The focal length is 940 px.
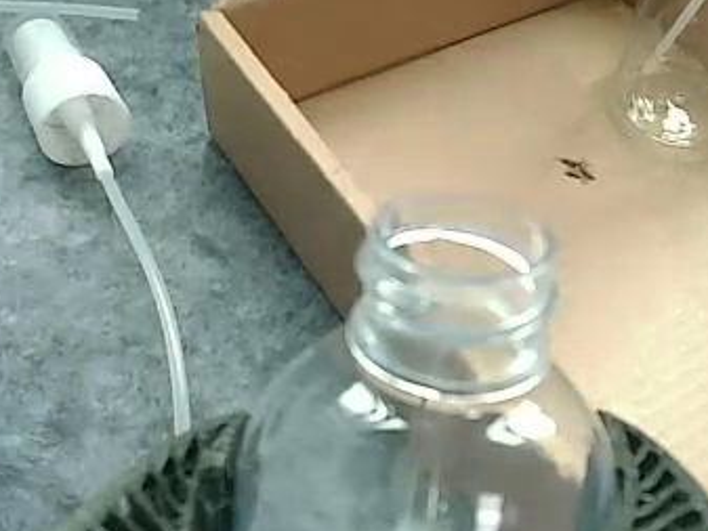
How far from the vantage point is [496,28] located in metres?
0.297

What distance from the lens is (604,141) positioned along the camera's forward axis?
27.2 centimetres

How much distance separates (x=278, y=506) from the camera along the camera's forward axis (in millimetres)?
105

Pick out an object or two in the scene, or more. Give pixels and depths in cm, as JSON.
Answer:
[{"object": "open bottle", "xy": [446, 322], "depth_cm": 9.6}]

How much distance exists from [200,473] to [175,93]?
0.586ft

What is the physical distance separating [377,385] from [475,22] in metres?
0.209

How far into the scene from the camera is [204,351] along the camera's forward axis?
22.0 cm

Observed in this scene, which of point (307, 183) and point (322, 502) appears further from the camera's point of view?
point (307, 183)

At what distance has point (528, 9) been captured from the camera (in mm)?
299

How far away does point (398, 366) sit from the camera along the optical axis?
9.9 cm

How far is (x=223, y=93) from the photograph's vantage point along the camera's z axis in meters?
0.231

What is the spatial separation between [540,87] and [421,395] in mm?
202

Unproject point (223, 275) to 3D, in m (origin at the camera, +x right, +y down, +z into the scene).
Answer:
(-0.032, 0.003, 0.234)

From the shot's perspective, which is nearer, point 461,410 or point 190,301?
point 461,410

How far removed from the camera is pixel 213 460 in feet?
0.371

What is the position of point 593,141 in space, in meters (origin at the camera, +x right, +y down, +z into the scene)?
(0.069, -0.036, 0.271)

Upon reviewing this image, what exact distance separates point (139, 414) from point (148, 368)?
0.038 ft

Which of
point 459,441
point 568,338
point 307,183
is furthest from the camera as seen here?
point 568,338
